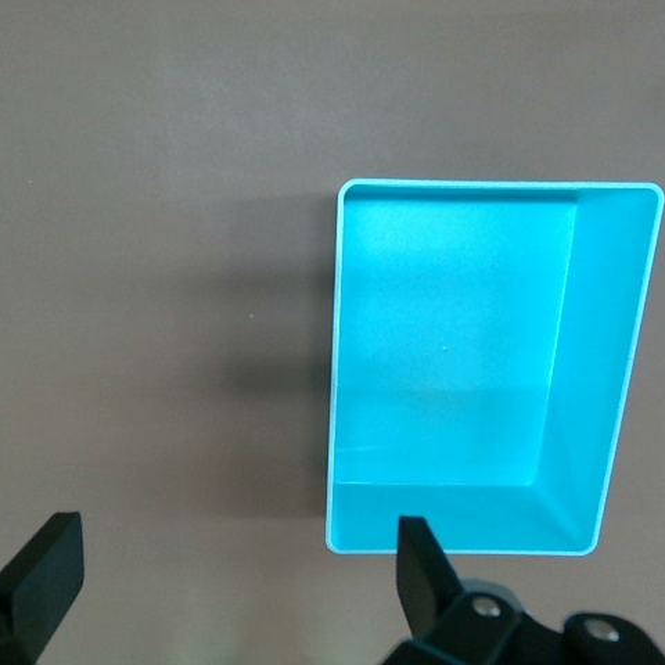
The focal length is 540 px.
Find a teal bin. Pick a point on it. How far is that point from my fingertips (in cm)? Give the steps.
Where the fingertips would meet: pixel (245, 529), depth ≈ 16.4 cm
Teal bin: pixel (491, 298), depth ≈ 51.4 cm
Forward = object depth − fingertip depth = 51.4 − 16.4 = 35.0 cm
Right of the fingertips ≈ 21.3 cm
Down from the fingertips ≈ -9.5 cm
Straight-line distance = √(forward² + right² + down²) = √(35.0² + 21.3² + (-9.5)²) = 42.1 cm
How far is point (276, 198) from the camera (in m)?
0.492
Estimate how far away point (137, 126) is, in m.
0.476
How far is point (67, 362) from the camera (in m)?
0.535
